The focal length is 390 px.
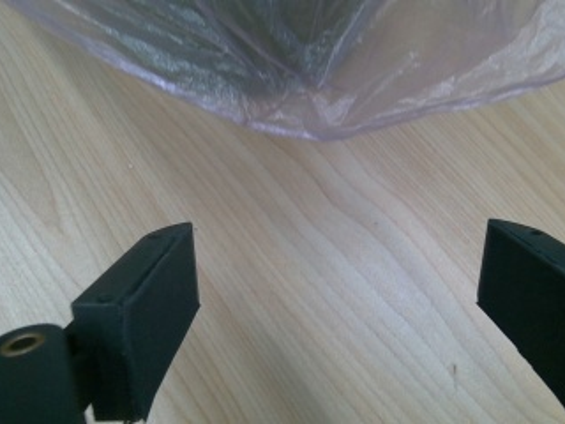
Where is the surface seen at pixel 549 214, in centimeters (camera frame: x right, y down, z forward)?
(15.4, 0.2, 21.0)

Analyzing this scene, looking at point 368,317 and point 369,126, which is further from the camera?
point 369,126

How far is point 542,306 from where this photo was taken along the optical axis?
72mm

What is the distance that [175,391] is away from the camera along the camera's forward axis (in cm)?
15.1

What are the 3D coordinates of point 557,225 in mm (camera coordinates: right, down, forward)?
(157, 8, 209)

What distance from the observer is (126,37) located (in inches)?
7.86

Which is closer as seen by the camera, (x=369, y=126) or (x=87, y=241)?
(x=87, y=241)

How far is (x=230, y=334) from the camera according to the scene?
0.530ft

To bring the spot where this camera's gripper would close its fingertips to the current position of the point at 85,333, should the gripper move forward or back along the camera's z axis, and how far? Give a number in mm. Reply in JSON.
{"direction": "back", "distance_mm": 49}

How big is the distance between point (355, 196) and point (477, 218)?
0.070m

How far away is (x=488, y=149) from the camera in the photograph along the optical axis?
22.0 centimetres

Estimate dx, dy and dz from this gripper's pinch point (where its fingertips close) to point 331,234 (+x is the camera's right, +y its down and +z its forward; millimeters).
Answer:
(8, 4, 73)

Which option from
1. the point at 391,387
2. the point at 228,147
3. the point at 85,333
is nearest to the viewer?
the point at 85,333

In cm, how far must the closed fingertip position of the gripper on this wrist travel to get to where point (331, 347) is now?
7.6

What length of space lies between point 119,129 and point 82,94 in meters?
0.026

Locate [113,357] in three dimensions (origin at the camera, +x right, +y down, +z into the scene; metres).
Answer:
(-0.027, 0.024, 0.064)

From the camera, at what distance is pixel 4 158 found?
172mm

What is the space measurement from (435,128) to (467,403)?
145 mm

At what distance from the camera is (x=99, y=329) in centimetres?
6.3

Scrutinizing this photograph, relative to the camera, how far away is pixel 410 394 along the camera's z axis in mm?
164

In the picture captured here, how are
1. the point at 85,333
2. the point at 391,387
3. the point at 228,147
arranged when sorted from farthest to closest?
the point at 228,147, the point at 391,387, the point at 85,333

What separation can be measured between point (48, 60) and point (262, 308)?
15.7 centimetres

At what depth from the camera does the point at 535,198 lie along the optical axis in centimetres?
21.3

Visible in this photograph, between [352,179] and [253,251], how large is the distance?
64 mm

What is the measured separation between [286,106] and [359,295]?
0.105 m

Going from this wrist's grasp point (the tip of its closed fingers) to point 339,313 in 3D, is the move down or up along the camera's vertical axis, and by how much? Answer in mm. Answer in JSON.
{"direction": "down", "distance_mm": 39}

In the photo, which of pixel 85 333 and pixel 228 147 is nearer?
pixel 85 333
